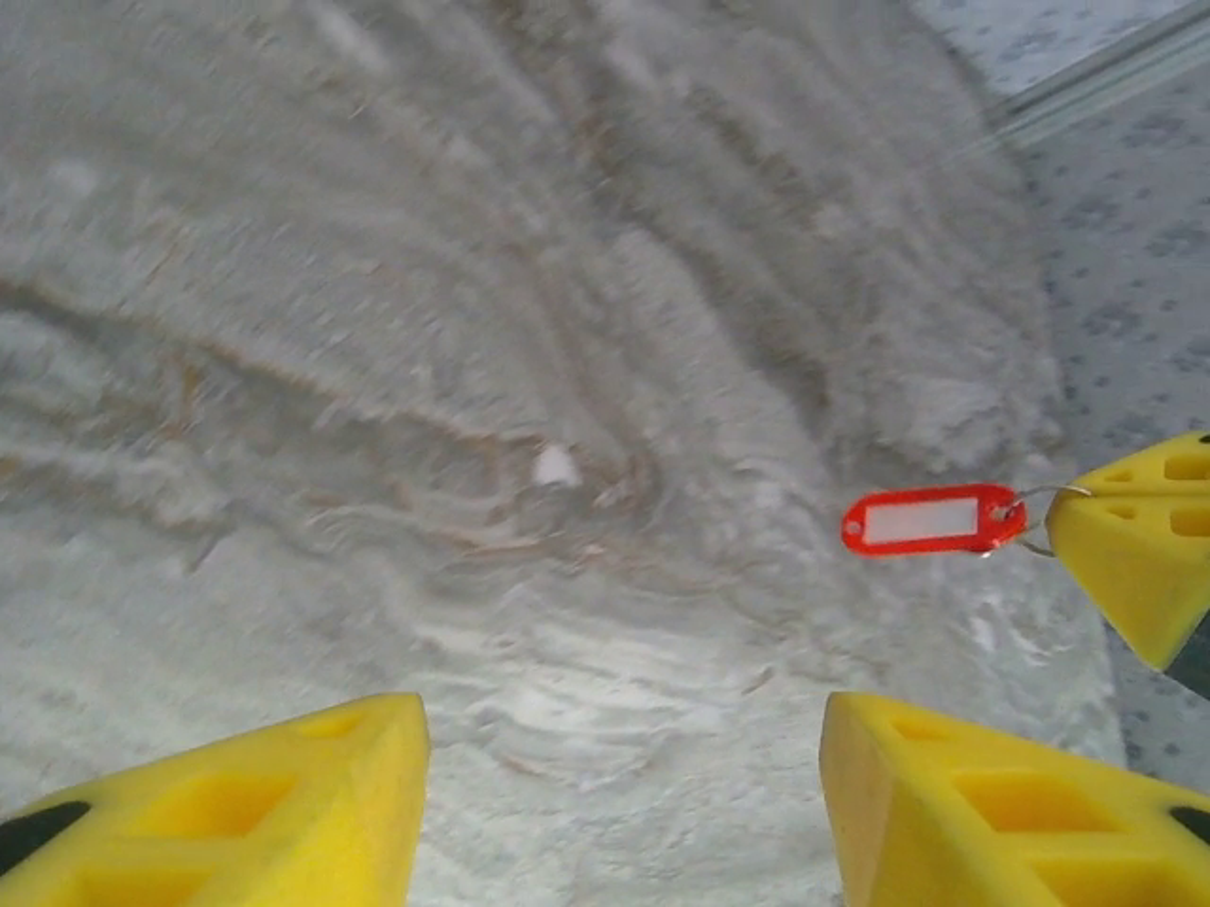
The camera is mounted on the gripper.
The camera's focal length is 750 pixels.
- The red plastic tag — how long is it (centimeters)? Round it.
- 5 centimetres
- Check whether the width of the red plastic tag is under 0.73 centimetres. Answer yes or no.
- no
